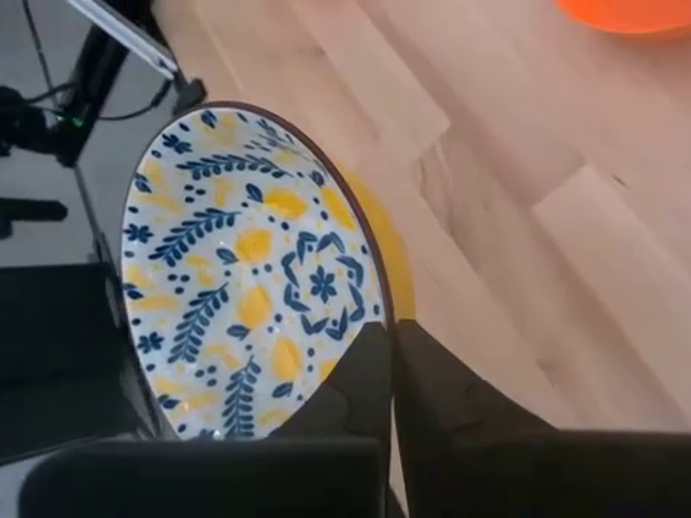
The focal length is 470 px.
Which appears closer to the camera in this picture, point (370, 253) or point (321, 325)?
point (370, 253)

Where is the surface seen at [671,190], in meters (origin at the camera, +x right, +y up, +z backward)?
(0.167, 0.035, -0.238)

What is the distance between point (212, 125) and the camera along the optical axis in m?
0.147

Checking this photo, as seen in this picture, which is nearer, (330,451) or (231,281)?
(330,451)

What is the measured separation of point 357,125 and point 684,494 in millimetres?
352

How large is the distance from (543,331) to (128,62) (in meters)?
0.597

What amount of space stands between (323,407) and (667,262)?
24.3 cm

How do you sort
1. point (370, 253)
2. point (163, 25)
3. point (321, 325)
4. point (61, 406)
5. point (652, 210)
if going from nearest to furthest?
point (370, 253)
point (321, 325)
point (652, 210)
point (163, 25)
point (61, 406)

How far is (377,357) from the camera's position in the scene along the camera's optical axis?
3.27 inches

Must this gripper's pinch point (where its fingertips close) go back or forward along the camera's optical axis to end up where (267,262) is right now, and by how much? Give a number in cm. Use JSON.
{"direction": "forward", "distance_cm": 6.4}

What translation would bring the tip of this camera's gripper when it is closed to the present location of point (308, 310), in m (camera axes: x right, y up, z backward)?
(-0.023, 0.001, -0.058)

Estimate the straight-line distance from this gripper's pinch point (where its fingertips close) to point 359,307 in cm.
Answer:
4.3

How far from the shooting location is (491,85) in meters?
0.298

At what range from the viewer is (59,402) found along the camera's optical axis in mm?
1994

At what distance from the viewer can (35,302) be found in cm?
212.2

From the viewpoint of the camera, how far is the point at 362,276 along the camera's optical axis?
149 millimetres

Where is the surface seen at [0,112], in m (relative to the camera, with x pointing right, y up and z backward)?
(-0.448, 0.190, -0.599)

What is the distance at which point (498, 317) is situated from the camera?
11.53 inches

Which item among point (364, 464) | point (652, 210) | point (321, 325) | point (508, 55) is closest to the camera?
point (364, 464)

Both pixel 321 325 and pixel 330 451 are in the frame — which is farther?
pixel 321 325

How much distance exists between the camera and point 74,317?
7.190 ft

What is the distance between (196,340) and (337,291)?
62mm

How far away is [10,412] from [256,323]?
2.229 m

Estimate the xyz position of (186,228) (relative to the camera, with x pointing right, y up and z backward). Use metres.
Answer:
(-0.060, 0.012, -0.175)

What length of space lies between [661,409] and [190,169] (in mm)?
256

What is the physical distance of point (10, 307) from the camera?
204.0 cm

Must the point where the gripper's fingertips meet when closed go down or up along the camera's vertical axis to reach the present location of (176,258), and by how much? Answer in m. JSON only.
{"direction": "up", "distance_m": 0.020}
